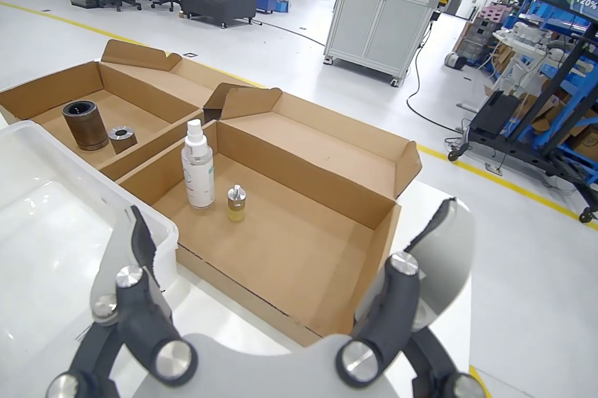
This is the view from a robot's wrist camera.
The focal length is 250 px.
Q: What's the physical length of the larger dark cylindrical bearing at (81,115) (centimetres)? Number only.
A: 8.5
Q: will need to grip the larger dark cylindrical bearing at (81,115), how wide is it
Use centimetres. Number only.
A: 5.2
